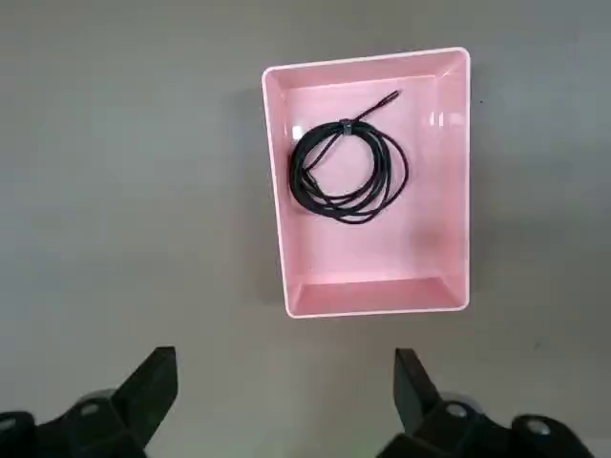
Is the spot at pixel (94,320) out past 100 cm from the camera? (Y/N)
N
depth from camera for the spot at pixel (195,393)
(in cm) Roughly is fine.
In this image, the depth of the spot at pixel (195,393) is roughly 66 cm.
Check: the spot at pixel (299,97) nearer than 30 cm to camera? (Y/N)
N
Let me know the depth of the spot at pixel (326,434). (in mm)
The distance between the lens and the spot at pixel (326,434) is 661 mm.
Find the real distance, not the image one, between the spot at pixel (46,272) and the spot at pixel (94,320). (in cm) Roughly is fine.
The estimated distance from the spot at pixel (94,320) to the spot at pixel (46,272) is 11 cm.
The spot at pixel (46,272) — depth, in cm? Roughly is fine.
The distance from the camera to the spot at pixel (46,272) is 63 cm.
